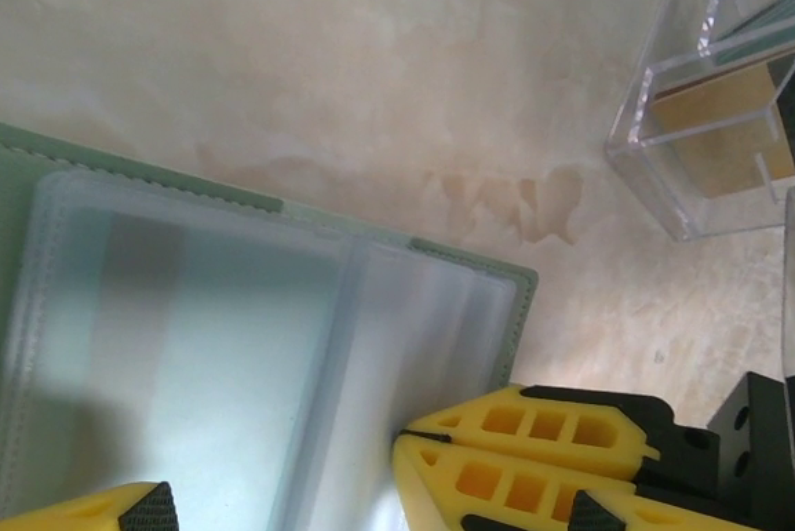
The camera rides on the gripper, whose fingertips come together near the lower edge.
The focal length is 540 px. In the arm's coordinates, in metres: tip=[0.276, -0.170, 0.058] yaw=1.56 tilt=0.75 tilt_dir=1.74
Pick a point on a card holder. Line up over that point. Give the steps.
Card holder: at (212, 338)
Where the gripper would land: (259, 429)
Gap right in the image: about -0.009 m
Gap up in the image: about 0.024 m
Image right, in the arm's axes = (cos(yaw), sin(yaw)) = (cos(1.56), sin(1.56)) = (0.011, 1.000)
Image up, in the arm's axes = (-sin(yaw), cos(yaw)) = (-1.000, 0.011)
Move = gap right * image right + gap up * image up = -0.009 * (0.011, 1.000) + 0.024 * (-1.000, 0.011) = (-0.024, -0.009) m
Target = tip + move = (0.276, -0.170) + (-0.024, -0.009) = (0.252, -0.179) m
Length of the move = sqrt((-0.024)^2 + (-0.009)^2) = 0.026 m
Already lined up (within 0.02 m)? 0.026 >= 0.02, so no
